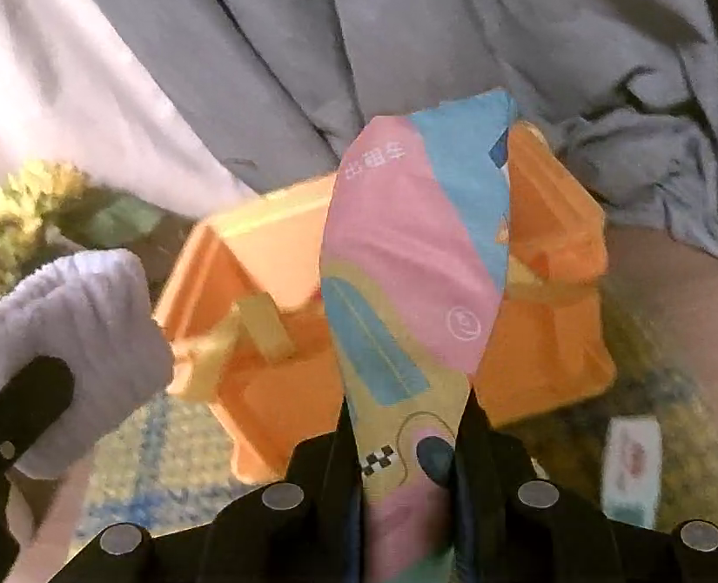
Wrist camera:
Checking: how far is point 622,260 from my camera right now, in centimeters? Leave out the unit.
45.4
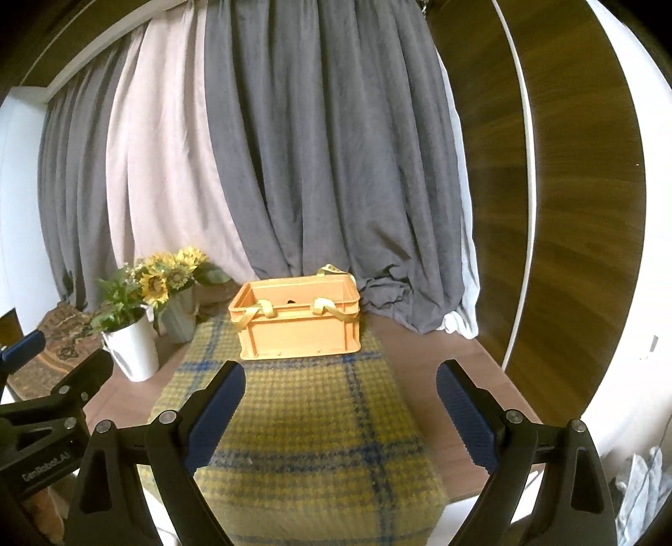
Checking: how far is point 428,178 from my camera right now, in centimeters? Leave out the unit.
54.8
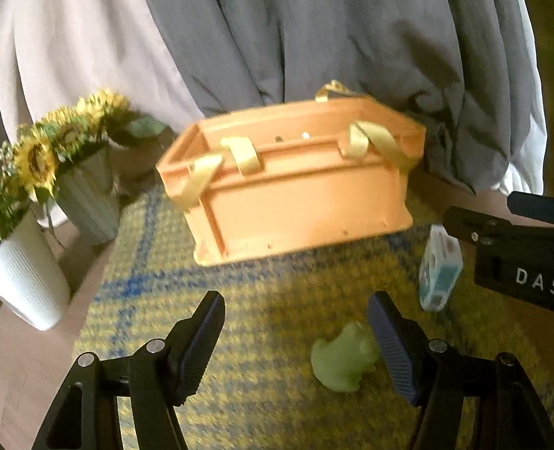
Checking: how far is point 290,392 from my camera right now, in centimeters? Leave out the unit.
18.6
